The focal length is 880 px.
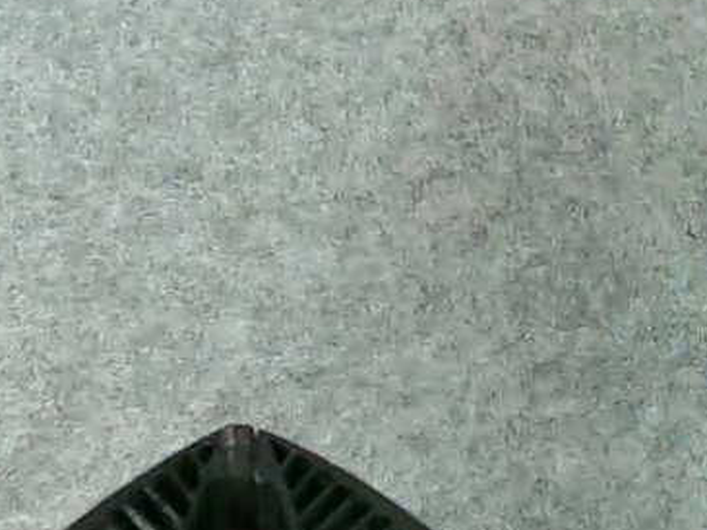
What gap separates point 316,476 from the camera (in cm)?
11.7

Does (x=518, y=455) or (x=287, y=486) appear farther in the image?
(x=518, y=455)

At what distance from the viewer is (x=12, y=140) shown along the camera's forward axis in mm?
244

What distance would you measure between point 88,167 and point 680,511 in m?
0.189

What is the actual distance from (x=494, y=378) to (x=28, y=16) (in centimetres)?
16.7

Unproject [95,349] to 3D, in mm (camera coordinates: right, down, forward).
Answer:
(-70, 23, 236)

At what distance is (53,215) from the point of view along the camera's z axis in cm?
24.2

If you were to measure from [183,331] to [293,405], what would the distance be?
3.6 cm

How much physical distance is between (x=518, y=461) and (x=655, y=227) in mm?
77

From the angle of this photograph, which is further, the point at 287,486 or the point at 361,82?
the point at 361,82

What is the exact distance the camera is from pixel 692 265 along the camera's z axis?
0.839 ft

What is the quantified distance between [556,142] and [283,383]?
10.4 centimetres

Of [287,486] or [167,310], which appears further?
[167,310]

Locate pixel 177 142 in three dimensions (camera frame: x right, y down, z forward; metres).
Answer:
(-0.050, -0.035, 0.249)

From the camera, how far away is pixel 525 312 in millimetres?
248

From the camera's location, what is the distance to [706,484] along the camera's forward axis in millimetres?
245

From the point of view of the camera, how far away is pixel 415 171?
253 mm

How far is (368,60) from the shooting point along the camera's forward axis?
0.844 feet

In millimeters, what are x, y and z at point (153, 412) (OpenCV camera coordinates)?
(-54, 40, 234)

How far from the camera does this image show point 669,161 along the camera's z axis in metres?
0.260

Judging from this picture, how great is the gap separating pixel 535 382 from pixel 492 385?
1.2 centimetres
